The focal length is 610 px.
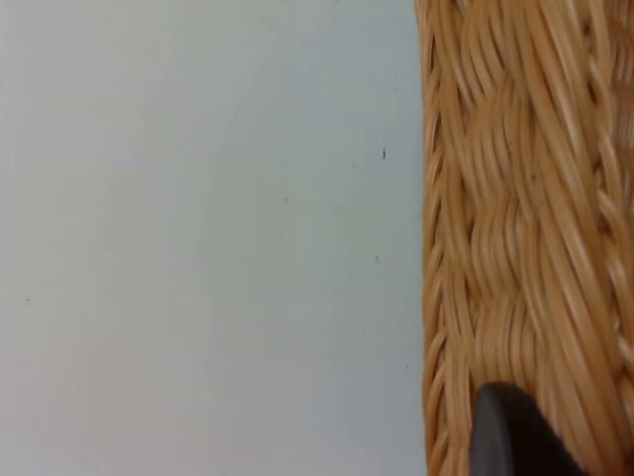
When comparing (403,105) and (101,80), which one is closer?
(101,80)

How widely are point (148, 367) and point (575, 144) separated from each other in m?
0.193

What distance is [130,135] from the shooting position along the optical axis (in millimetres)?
263

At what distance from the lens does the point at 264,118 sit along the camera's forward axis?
0.299 meters

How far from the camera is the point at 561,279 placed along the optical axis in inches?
4.25

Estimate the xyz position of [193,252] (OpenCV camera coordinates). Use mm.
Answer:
(-56, 1, 268)

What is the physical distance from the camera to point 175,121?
0.275 metres

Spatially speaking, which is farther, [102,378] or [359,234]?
[359,234]

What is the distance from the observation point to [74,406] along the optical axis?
0.766 feet

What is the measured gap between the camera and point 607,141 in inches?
4.43

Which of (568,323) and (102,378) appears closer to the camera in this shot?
(568,323)

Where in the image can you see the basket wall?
(515, 228)

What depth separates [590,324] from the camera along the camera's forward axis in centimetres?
10.5

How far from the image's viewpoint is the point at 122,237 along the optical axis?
0.832 ft

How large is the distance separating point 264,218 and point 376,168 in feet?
0.252

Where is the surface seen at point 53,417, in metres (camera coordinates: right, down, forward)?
(-0.100, 0.063, 0.229)

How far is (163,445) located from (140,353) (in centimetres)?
3.8
